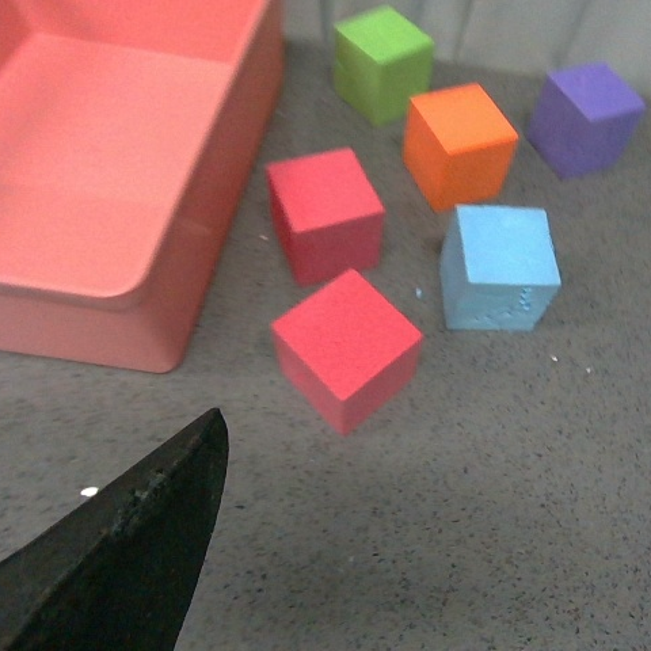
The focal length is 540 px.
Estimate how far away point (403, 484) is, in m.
0.306
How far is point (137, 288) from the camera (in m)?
0.240
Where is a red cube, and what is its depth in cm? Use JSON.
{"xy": [347, 349], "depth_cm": 28.3}
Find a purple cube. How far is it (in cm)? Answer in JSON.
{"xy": [587, 111], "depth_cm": 41.1}
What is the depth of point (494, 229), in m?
0.338
